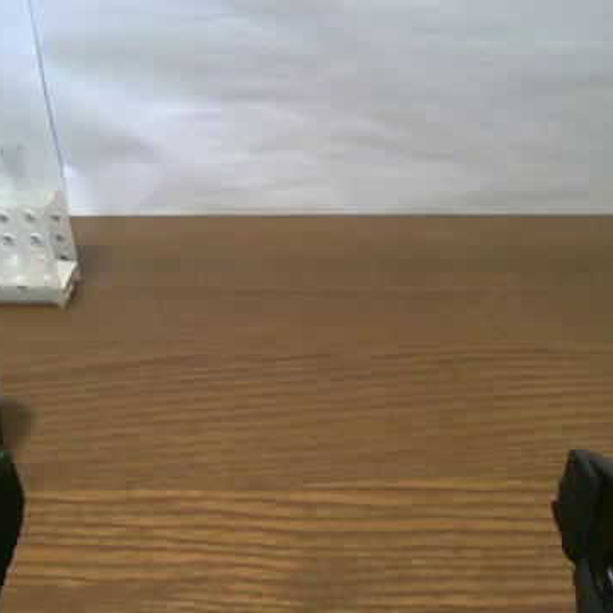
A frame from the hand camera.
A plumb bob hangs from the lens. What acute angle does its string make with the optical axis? 58 deg
